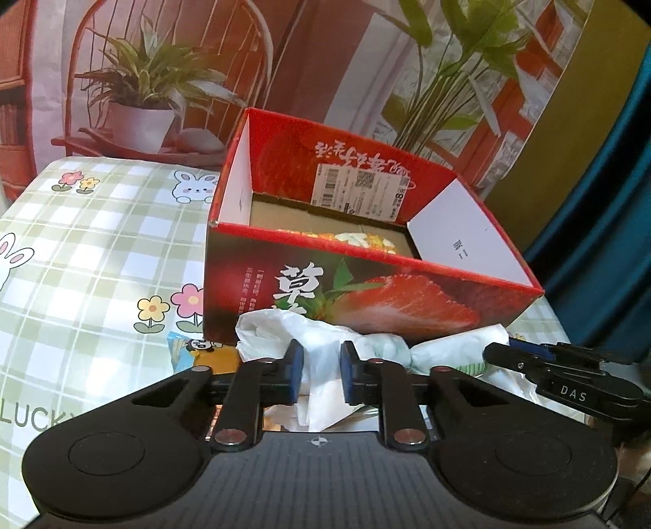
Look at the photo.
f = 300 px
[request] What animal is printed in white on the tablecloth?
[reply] White cartoon rabbits are printed on it.
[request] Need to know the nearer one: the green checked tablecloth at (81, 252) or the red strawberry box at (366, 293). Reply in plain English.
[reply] Pretty sure it's the red strawberry box.
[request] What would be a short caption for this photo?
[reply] Gripper facing an open box on a table
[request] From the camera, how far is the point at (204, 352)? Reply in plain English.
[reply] 22.6 cm or so.
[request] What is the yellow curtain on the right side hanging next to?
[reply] The curtain at the right edge is blue, not yellow, and it hangs beside a brownish-gold surface.
